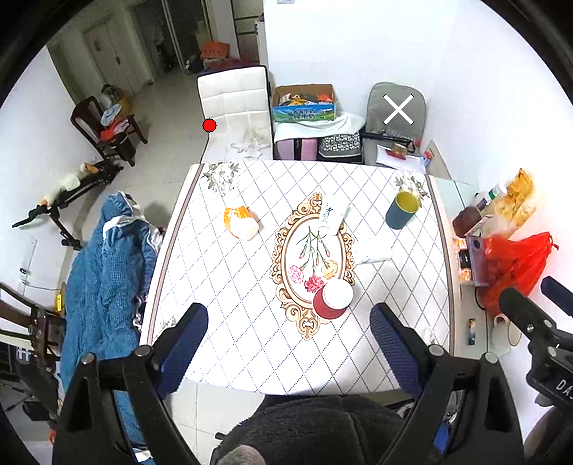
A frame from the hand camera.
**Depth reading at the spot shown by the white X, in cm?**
Roughly 105.4cm

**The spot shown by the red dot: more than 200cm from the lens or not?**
No

